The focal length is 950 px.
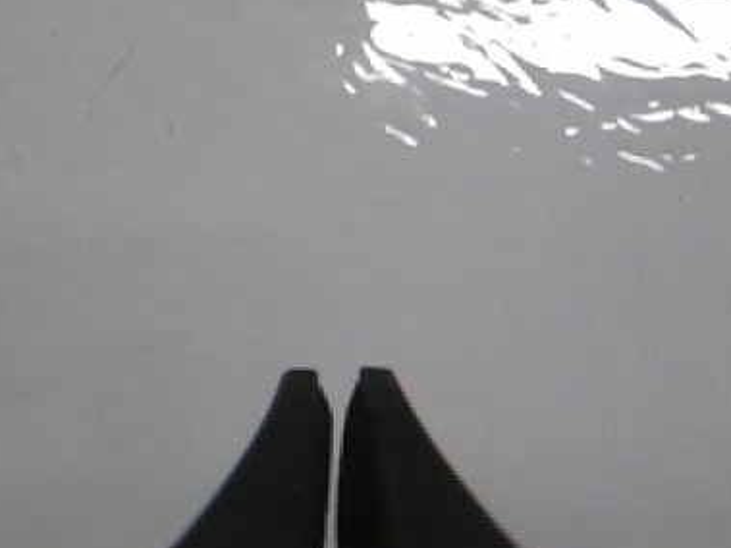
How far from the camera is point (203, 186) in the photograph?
23.1 cm

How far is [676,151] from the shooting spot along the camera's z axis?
0.238 metres

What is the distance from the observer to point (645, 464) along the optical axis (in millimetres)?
227

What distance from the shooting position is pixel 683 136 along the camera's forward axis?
23.9 cm

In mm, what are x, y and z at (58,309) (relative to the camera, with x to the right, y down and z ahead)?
(-72, 8, 225)

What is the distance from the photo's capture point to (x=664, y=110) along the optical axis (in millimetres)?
240

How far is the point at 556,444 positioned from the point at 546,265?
41 mm

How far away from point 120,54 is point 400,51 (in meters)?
0.071

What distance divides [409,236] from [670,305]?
0.064 m

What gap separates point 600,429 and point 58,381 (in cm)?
12.6

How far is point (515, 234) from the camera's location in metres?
0.233

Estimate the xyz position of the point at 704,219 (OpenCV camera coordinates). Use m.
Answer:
(0.083, -0.014, 0.236)

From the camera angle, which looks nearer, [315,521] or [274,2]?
[315,521]

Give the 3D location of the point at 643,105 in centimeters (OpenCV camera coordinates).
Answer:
(7.0, -4.3, 23.9)

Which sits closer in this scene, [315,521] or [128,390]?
[315,521]

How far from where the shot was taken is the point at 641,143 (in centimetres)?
23.8

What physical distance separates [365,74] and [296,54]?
18mm

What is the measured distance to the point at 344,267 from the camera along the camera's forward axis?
23.0cm

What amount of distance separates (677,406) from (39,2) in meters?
0.184

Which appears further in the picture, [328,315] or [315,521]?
[328,315]

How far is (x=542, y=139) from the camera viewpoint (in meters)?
0.237
